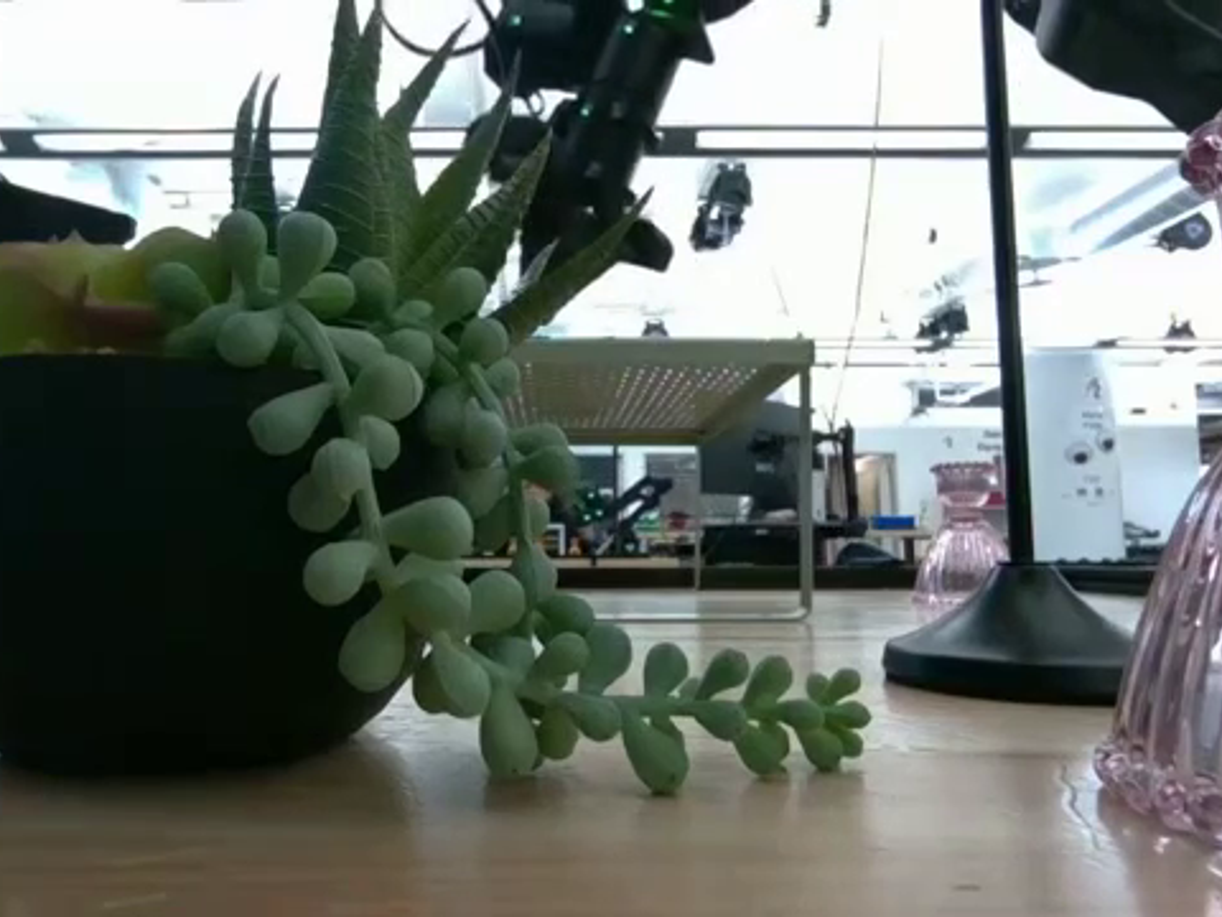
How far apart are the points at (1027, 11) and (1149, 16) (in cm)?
10.0
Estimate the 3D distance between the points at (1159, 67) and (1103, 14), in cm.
4.0
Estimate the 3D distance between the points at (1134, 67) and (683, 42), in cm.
25.3
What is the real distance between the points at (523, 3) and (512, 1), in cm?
0.9
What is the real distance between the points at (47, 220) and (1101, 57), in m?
0.556
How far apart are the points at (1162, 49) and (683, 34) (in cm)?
25.9
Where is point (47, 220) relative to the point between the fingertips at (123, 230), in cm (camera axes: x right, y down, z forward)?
-2.8, 0.0, -1.6
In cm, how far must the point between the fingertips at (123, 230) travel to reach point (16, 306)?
10.0
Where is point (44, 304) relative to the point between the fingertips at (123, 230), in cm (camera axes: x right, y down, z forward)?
-8.6, 2.1, 8.0
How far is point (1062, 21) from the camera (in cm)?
45.8
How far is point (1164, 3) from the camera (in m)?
0.419
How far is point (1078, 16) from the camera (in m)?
0.446
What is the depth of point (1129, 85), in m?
0.459
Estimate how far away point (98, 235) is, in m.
0.396
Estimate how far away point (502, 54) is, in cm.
58.6
